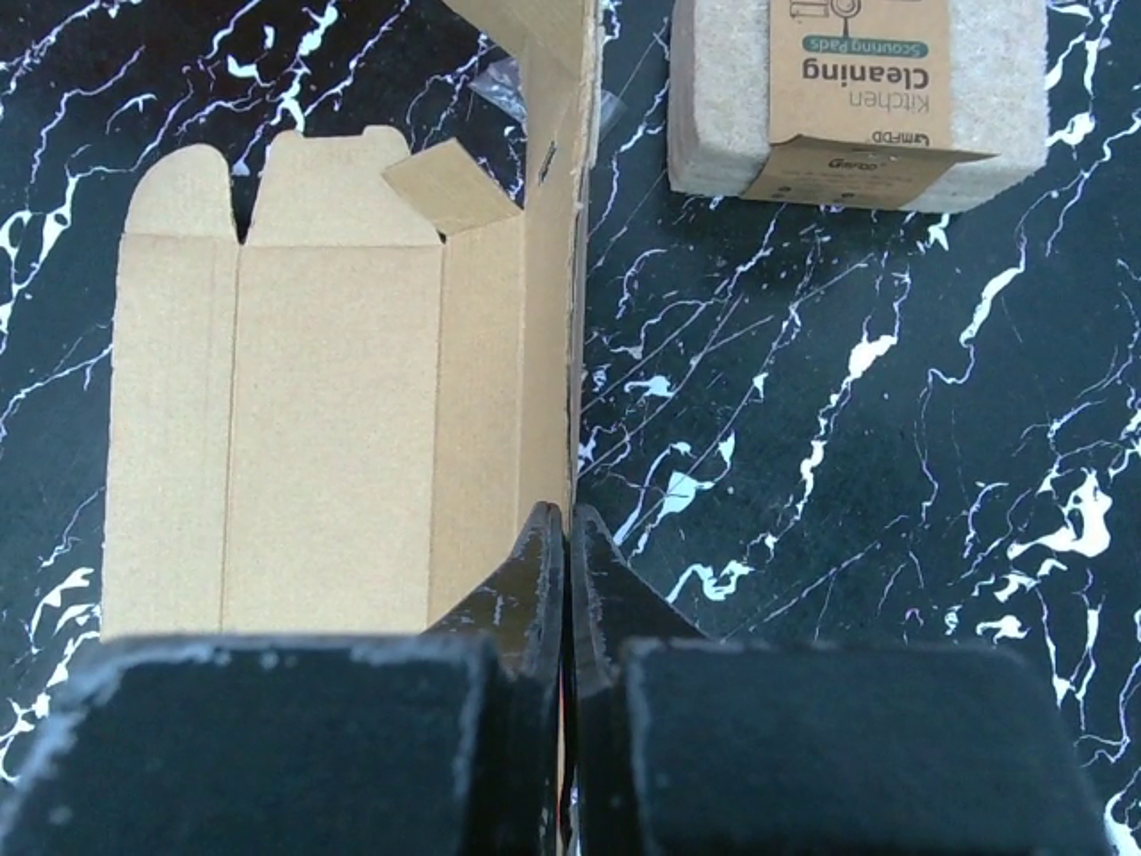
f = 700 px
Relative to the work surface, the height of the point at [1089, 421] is 0.000 m.
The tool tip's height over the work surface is 0.159 m.
